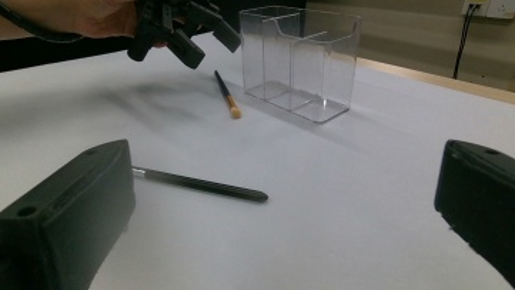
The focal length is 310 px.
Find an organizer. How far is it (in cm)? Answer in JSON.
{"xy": [300, 40], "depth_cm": 30.0}
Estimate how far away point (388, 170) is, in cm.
25.4
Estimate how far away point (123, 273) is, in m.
0.179
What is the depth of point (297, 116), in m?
0.343
